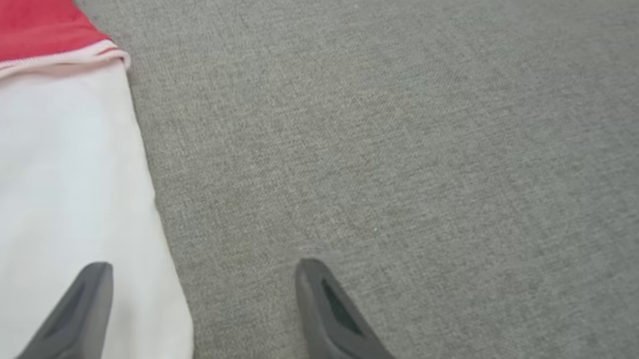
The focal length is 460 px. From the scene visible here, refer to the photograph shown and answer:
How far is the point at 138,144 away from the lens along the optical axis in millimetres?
142

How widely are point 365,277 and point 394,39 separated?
0.101 meters

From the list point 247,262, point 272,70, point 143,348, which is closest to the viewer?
point 143,348

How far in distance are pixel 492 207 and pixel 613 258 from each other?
3.4 centimetres

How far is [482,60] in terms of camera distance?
0.185 metres

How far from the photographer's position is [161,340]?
0.353 feet

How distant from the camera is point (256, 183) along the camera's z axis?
143 mm

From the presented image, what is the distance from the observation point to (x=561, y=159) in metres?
0.160

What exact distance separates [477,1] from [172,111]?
13.2cm

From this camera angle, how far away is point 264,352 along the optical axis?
112 mm

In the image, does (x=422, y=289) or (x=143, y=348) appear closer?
(x=143, y=348)

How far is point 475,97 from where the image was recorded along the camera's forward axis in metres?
0.172

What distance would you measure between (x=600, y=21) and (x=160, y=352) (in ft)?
0.656

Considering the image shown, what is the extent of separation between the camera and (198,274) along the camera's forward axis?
0.122 meters

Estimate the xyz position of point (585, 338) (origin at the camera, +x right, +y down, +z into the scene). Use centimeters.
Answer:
(6.8, 4.1, 12.7)

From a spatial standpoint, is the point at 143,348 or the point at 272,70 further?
the point at 272,70

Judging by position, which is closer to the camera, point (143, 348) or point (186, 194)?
point (143, 348)

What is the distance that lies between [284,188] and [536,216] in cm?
7.2

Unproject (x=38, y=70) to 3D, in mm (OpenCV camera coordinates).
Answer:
(-94, -38, 147)

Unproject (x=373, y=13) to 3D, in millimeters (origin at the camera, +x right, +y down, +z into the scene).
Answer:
(20, -65, 205)

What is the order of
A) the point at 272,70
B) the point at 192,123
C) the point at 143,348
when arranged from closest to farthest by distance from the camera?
the point at 143,348 < the point at 192,123 < the point at 272,70

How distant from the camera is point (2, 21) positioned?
16.6 centimetres
